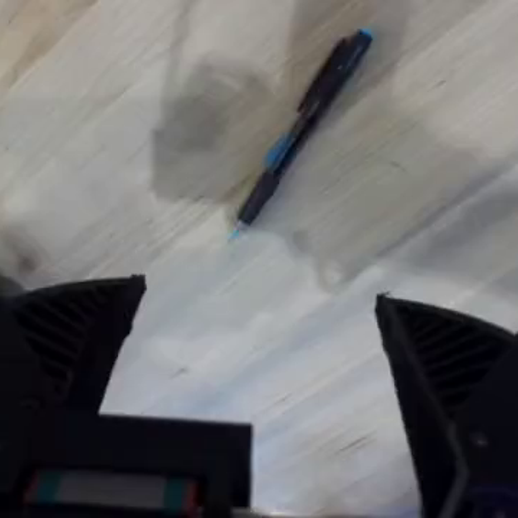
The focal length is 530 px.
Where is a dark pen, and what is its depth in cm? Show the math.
Pixel: (348, 51)
Edge pixels: (236, 222), (363, 30)
Span in the image = √((363 - 236)² + (222 - 30)²) = 230 px
Real span ≈ 13.2 cm
Depth = focal length · real span / span in the image = 530 · 13.2 / 230 = 30.4 cm
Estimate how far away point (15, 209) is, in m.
0.337
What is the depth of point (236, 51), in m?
0.297
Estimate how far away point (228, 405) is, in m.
0.392
